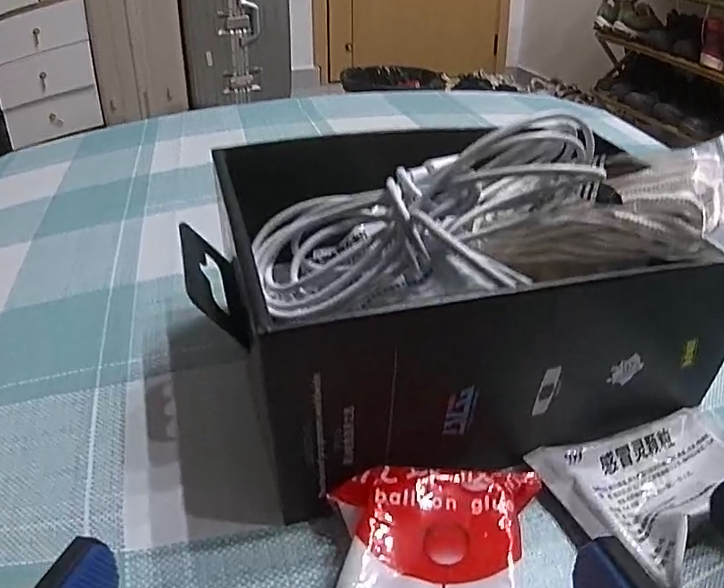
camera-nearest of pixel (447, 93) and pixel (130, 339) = pixel (130, 339)
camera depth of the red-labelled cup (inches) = Not in the image
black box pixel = (493, 370)
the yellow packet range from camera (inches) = Not found
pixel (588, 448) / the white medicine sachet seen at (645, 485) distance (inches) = 1
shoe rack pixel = (698, 22)
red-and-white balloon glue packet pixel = (431, 583)
